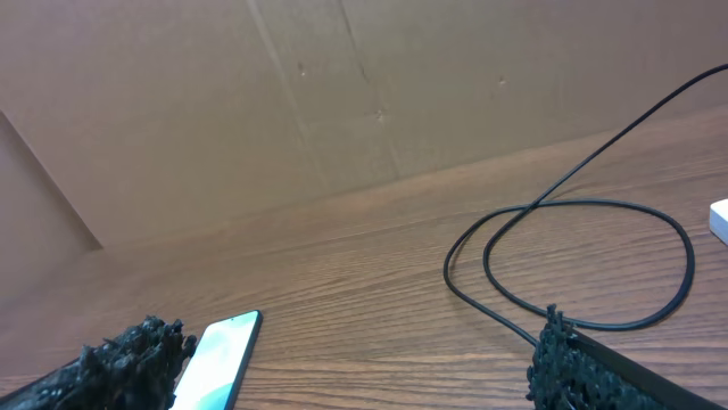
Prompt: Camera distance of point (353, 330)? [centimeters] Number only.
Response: 36.8

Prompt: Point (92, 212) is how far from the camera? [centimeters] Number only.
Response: 90.4

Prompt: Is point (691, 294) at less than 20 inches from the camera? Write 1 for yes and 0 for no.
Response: 1

